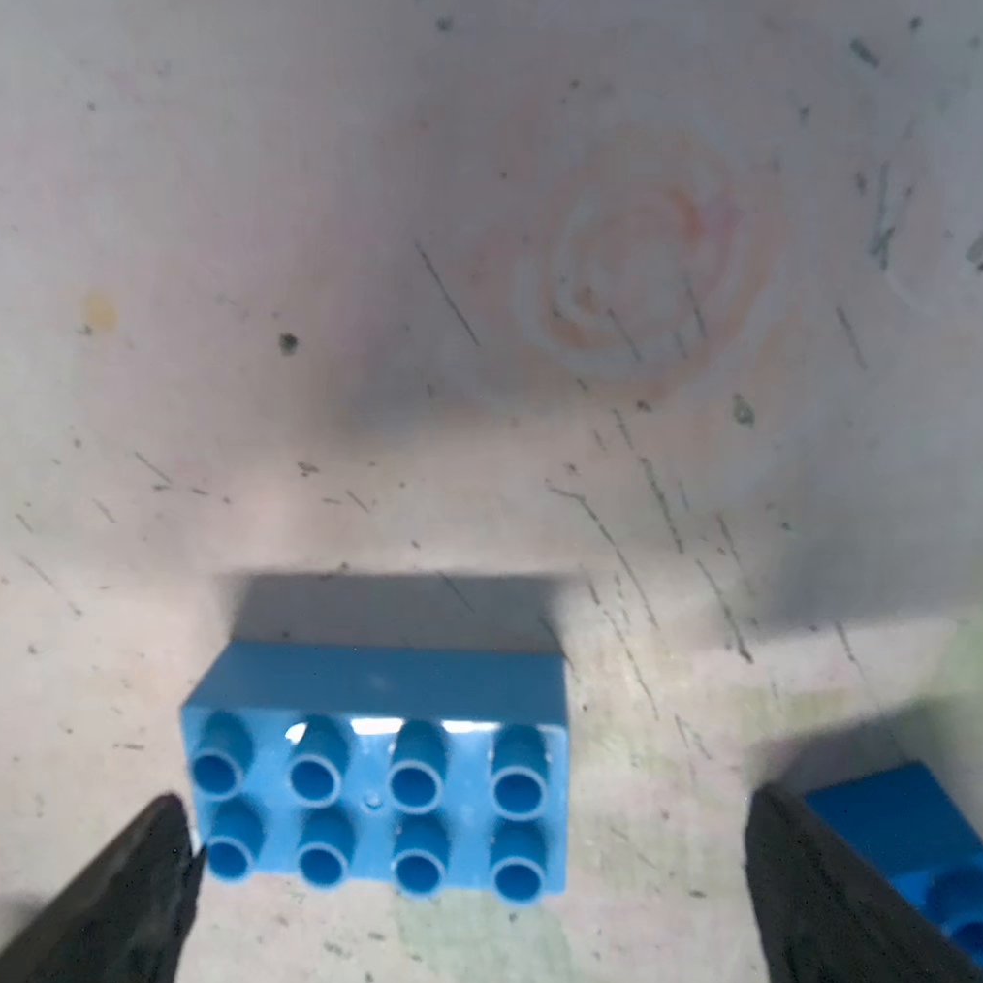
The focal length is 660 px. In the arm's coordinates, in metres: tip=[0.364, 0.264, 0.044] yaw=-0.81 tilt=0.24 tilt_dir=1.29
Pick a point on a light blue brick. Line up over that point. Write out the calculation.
Light blue brick: at (376, 716)
Spot straight below the gripper: (465, 775)
Gap right in the picture ≈ -0.015 m
Gap up in the picture ≈ 0.007 m
Picture right, in the arm's axes = (cos(yaw), sin(yaw)) = (cos(-0.81), sin(-0.81)) = (0.689, -0.724)
Picture up, in the arm's axes = (-sin(yaw), cos(yaw)) = (0.724, 0.689)
Move = gap right × picture right + gap up × picture up = -0.015 × (0.689, -0.724) + 0.007 × (0.724, 0.689) = (-0.005, 0.016) m
Goal = tip + move = (0.364, 0.264) + (-0.005, 0.016) = (0.359, 0.280) m
Length of the move = √((-0.005)² + 0.016²) = 0.017 m
Lined up before moving (within 0.02 m)? 0.017 < 0.02, so yes
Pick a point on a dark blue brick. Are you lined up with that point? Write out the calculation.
Dark blue brick: at (925, 840)
Spot straight below the gripper: (465, 775)
Gap right in the picture ≈ 0.073 m
Gap up in the picture ≈ -0.012 m
Picture right, in the arm's axes = (cos(yaw), sin(yaw)) = (cos(-0.81), sin(-0.81)) = (0.689, -0.724)
Picture up, in the arm's axes = (-sin(yaw), cos(yaw)) = (0.724, 0.689)
Move = gap right × picture right + gap up × picture up = 0.073 × (0.689, -0.724) + (-0.012) × (0.724, 0.689) = (0.042, -0.061) m
Goal = tip + move = (0.364, 0.264) + (0.042, -0.061) = (0.406, 0.203) m
Length of the move = √(0.042² + (-0.061)²) = 0.074 m
Lined up (within 0.02 m)? 0.074 ≥ 0.02, so no
